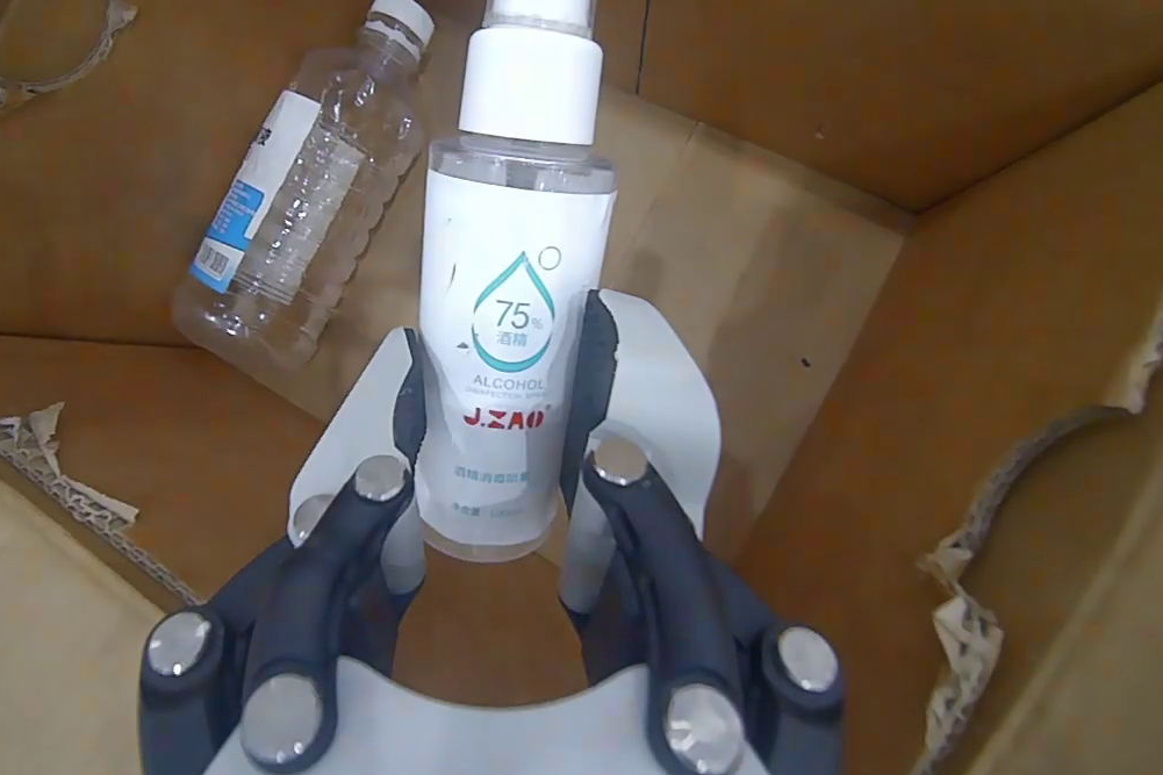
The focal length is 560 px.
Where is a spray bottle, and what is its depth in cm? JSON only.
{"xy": [518, 210], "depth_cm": 10.6}
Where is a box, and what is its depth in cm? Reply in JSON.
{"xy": [931, 130], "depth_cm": 19.7}
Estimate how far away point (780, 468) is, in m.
0.254
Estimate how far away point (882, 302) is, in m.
0.243
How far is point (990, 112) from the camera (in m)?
0.173
